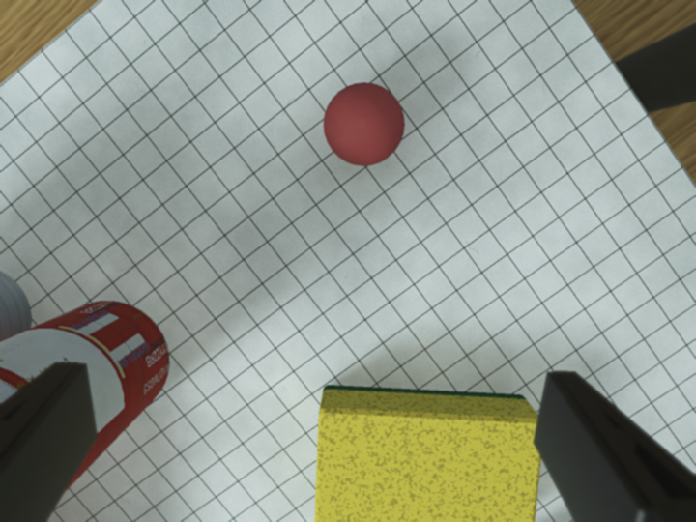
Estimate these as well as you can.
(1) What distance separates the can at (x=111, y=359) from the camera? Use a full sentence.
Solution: The distance between the lens and the can at (x=111, y=359) is 24.4 cm.
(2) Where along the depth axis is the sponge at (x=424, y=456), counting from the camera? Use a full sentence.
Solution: The z-distance from the camera to the sponge at (x=424, y=456) is 27.5 cm.
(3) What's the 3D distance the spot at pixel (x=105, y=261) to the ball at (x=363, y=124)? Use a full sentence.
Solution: The distance separating the spot at pixel (x=105, y=261) and the ball at (x=363, y=124) is roughly 16.2 cm.
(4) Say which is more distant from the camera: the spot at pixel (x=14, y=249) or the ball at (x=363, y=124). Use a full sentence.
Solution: Given the spot at pixel (x=14, y=249) and the ball at (x=363, y=124), the farther one from the lens is the spot at pixel (x=14, y=249).
